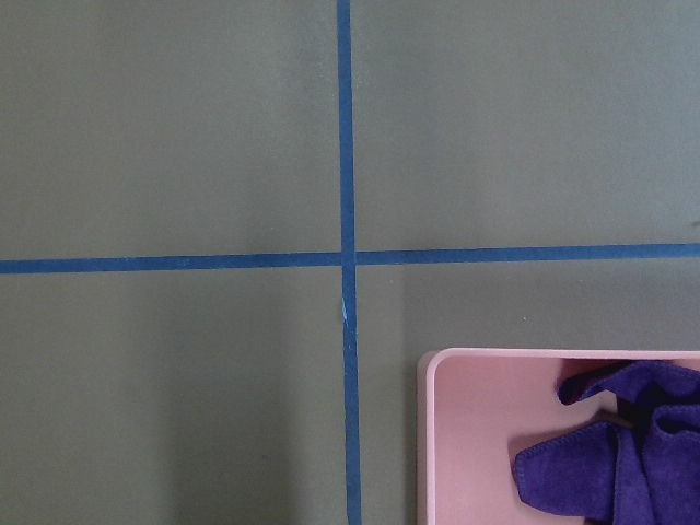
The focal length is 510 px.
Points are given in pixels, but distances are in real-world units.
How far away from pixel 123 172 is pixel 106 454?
202 mm

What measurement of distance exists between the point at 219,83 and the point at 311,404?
24.6cm

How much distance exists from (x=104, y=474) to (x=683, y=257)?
1.454ft

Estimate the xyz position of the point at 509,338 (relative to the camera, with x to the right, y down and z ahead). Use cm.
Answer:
(11.3, 5.6, 36.4)

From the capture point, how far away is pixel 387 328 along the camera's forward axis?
36.4cm

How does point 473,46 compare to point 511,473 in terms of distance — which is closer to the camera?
point 511,473

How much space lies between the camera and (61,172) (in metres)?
0.373

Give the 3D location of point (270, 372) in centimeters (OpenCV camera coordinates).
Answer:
(-5.7, 8.0, 36.0)

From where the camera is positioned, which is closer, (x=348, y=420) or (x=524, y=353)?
(x=524, y=353)

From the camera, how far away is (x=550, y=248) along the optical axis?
370mm

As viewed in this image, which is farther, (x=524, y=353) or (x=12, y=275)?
(x=12, y=275)

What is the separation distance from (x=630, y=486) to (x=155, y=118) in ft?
1.365

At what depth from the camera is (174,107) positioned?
378mm

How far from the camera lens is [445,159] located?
375mm

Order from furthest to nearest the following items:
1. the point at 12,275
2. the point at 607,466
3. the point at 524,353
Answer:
the point at 12,275, the point at 607,466, the point at 524,353

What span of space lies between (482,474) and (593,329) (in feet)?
0.425

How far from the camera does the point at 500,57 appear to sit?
383 mm

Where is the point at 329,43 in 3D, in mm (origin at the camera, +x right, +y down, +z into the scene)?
(-16, -165, 383)

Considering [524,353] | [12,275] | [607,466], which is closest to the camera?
[524,353]

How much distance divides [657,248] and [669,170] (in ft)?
0.198

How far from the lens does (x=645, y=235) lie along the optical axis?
1.217 ft

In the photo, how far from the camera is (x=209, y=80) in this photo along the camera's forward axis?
1.245 feet

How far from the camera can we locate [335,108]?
37.8 centimetres
